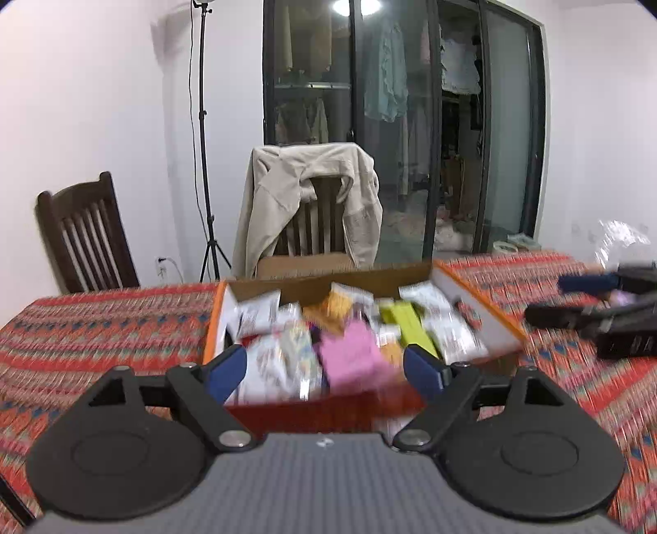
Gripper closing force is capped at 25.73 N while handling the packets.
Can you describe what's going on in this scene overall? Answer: A gripper reaches over a table covered with a red patterned cloth, where an open box holds a jumble of colourful packets. Behind the table are wooden chairs, one with a pale jacket draped over it, and a black tripod stand. At the back, dark-framed glass doors reveal hanging clothes.
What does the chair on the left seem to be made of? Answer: Dark wood
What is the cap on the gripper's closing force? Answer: The closing force is capped at 25.73 N.
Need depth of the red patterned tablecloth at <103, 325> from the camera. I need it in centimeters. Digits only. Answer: 40.3
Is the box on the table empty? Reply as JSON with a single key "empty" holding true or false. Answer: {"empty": false}
